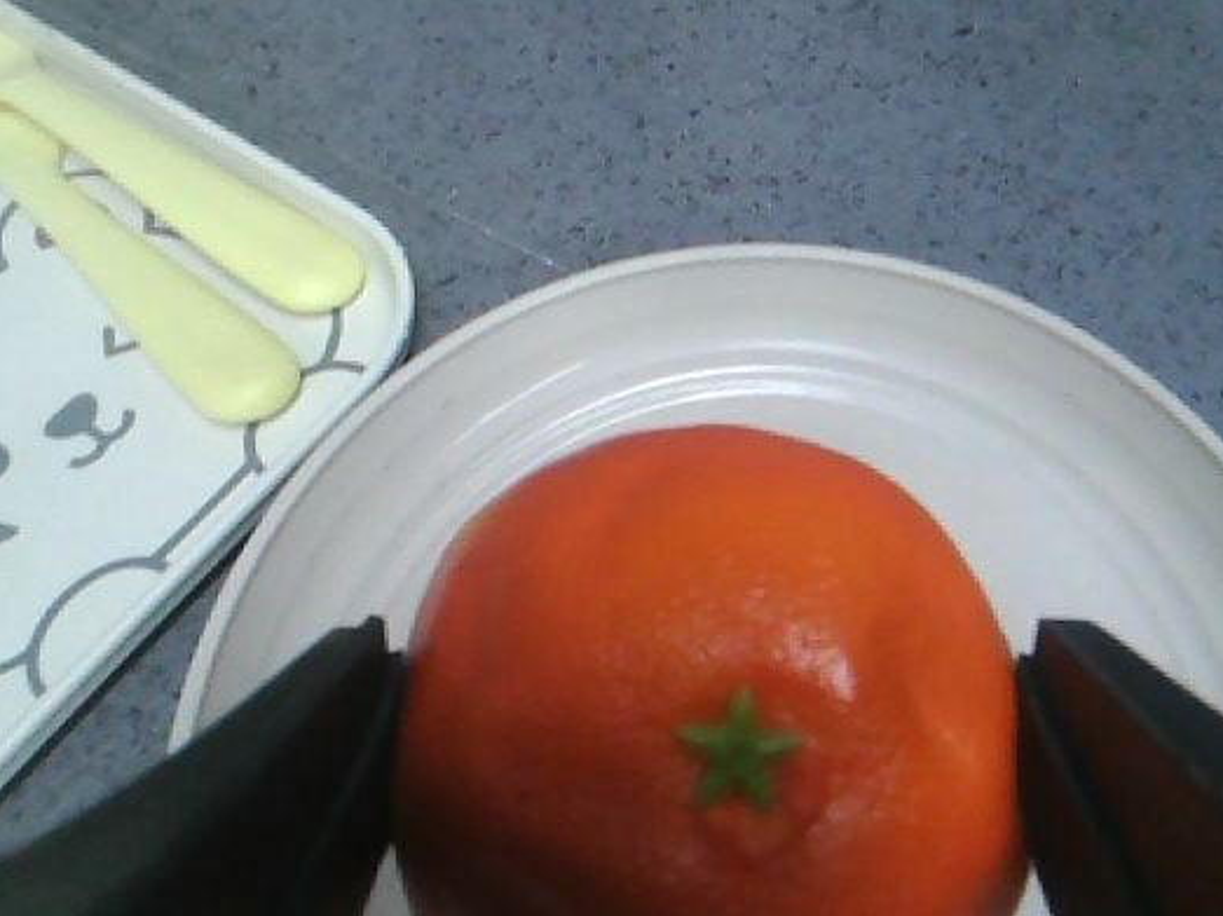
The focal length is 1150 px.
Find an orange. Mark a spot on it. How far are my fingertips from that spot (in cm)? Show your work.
Where the fingertips would meet: pixel (704, 766), depth ≈ 11.6 cm
Orange: pixel (704, 778), depth ≈ 9.3 cm
Forward = object depth - fingertip depth = 9.3 - 11.6 = -2.3 cm
Right of the fingertips ≈ 0.0 cm
Down from the fingertips ≈ -0.6 cm
Total distance = √(forward² + right² + down²) = √((-2.3)² + 0.0² + (-0.6)²) = 2.4 cm
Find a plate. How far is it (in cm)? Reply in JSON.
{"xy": [1085, 490], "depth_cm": 22.9}
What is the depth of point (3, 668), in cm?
21.1
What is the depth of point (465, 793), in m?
0.099
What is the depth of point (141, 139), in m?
0.264
